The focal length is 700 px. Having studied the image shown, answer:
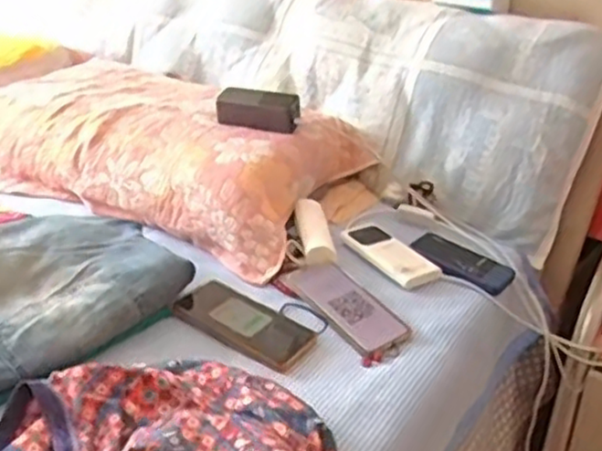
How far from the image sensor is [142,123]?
3.677 feet

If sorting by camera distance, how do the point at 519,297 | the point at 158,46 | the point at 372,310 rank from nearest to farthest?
the point at 372,310
the point at 519,297
the point at 158,46

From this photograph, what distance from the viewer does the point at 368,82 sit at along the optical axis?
1.221m

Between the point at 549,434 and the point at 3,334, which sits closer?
the point at 3,334

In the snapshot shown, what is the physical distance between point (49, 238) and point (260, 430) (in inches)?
15.94

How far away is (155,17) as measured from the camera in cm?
144.0

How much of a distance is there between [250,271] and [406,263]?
215 millimetres

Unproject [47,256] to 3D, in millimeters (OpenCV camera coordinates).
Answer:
(-306, 38, 845)

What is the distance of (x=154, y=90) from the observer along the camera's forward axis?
1.244m

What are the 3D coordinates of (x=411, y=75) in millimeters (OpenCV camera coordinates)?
(188, -256, 1184)

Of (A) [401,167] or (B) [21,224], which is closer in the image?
(B) [21,224]

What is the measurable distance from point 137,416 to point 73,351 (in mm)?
102

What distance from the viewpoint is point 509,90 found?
3.671ft

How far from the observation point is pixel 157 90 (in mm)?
1245

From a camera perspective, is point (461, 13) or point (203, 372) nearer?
point (203, 372)

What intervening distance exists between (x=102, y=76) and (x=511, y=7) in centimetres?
74.9

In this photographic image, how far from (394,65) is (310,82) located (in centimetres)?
16.1

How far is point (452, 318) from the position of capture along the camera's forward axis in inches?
35.41

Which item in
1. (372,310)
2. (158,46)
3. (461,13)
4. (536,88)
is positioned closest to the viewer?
(372,310)

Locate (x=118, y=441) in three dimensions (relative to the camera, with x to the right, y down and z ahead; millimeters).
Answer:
(-166, 196, 645)

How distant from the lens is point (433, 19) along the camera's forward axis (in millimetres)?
1190

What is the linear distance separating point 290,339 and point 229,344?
72 millimetres

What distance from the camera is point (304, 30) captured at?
129.4 cm
